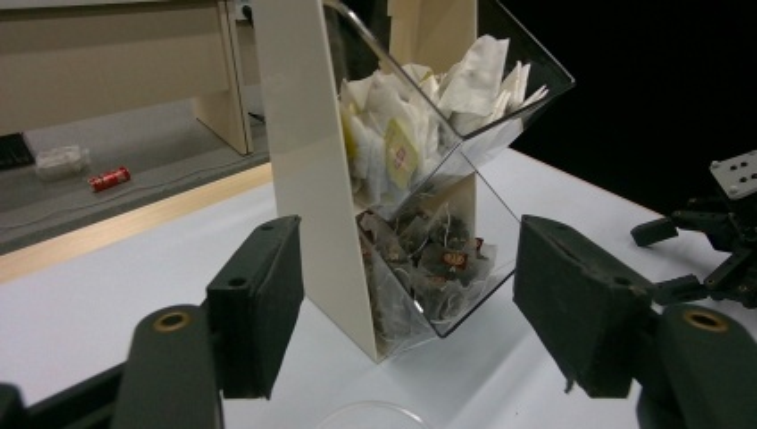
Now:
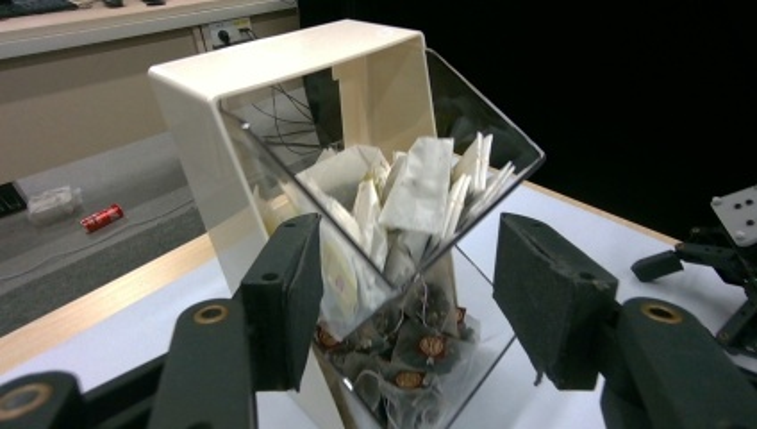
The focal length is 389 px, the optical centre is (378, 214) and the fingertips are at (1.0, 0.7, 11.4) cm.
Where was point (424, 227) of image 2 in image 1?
[477, 111]
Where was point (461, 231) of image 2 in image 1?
[504, 118]
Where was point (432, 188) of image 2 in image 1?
[487, 79]
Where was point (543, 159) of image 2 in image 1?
[573, 85]
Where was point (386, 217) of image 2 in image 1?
[445, 102]
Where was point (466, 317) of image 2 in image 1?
[483, 245]
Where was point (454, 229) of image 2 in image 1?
[499, 118]
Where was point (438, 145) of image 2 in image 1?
[495, 44]
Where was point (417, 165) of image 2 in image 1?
[476, 59]
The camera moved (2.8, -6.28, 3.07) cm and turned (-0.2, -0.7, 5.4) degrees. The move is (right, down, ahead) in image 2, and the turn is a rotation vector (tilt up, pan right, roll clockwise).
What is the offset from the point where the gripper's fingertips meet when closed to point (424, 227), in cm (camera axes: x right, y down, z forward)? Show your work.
In image 1: (477, 111)
Lens distortion: small
With the camera's turn undone = (477, 111) rotated by (0.2, 0.7, -5.4) degrees = (472, 100)
Shift in y = 100 - 227 = -127 px
Pixels from centre = 100 - 214 = -114 px
Depth = (focal length * move down - pixels from centre * move ahead) / shift = (389 * (-6.28) - (-114) * 3.07) / (-127) = (-2442.92 - (-349.98)) / (-127) = -2092.94 / (-127) = 16.5 cm
Right of the camera = (x - centre x) * depth / focal length = (424 - 378) * 16.5 / 389 = 2.0 cm
Down from the camera = (y - centre y) * depth / focal length = (227 - 214) * 16.5 / 389 = 0.6 cm
From the fingertips = (right, down, depth) - fingertips = (2.0, 0.6, 16.5) - (1.0, 0.7, 11.4) = (1.0, -0.1, 5.1) cm
Between the fingers? no
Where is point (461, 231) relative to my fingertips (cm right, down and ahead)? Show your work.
In image 1: (504, 118)
Lens distortion: small
With the camera's turn undone = (504, 118) rotated by (0.2, 0.7, -5.4) degrees = (500, 104)
Shift in y = 104 - 231 = -127 px
Pixels from centre = 104 - 214 = -110 px
Depth = (focal length * move down - pixels from centre * move ahead) / shift = (389 * (-6.28) - (-110) * 3.07) / (-127) = (-2442.92 - (-337.7)) / (-127) = -2105.22 / (-127) = 16.6 cm
Right of the camera = (x - centre x) * depth / focal length = (461 - 378) * 16.6 / 389 = 3.5 cm
Down from the camera = (y - centre y) * depth / focal length = (231 - 214) * 16.6 / 389 = 0.7 cm
From the fingertips = (right, down, depth) - fingertips = (3.5, 0.7, 16.6) - (1.0, 0.7, 11.4) = (2.5, 0.0, 5.2) cm
Between the fingers? no
